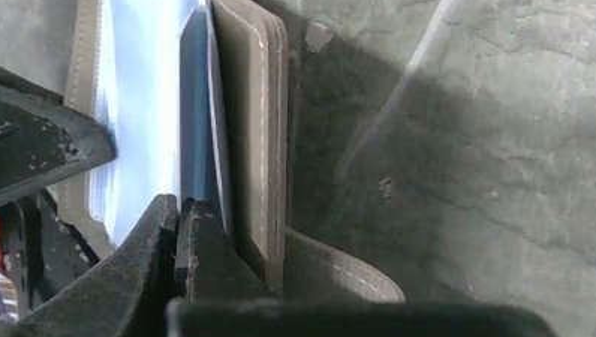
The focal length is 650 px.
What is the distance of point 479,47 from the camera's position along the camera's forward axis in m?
0.116

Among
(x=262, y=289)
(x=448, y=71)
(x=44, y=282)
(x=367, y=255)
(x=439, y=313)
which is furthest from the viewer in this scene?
(x=44, y=282)

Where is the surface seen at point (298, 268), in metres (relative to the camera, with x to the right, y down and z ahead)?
(0.000, 0.024, 0.161)

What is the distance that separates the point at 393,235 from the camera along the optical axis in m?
0.140

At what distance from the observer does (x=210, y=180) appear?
0.534 feet

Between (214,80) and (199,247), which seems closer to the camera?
(199,247)

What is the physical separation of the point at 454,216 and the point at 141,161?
109 millimetres

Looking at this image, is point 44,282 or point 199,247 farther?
point 44,282

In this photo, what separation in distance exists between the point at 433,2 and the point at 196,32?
0.060 metres

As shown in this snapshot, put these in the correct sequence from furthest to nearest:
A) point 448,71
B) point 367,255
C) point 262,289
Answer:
point 367,255 > point 448,71 > point 262,289

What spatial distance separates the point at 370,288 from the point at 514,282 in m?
0.033

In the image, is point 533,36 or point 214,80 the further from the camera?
point 214,80

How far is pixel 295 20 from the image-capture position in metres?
0.153

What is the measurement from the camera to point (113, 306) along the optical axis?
0.085m

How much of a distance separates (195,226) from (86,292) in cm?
3.6

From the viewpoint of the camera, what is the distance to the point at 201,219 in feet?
0.431

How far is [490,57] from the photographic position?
0.115m

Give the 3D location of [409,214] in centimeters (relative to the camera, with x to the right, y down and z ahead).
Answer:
(2.2, 0.9, 13.6)

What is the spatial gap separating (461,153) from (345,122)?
3.1cm

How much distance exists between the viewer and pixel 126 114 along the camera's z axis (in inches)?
8.18

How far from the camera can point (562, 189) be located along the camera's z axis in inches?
4.30

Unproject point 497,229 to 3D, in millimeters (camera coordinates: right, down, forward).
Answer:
(34, 11, 120)

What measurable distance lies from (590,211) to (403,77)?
4.2 cm
